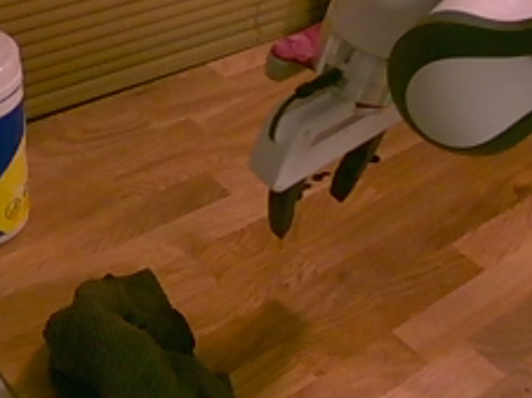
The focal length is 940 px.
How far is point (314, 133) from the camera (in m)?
0.731
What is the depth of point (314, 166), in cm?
77.1
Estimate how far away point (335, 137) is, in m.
0.767
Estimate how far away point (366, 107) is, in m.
0.759
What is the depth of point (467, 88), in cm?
58.3
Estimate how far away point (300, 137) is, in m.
0.723
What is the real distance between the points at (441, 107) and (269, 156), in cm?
18.8
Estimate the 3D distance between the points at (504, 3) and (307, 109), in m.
0.178
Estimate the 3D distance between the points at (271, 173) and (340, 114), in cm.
7.2
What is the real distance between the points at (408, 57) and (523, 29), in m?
0.076
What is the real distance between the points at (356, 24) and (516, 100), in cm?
16.6
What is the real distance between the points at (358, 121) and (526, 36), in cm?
23.6
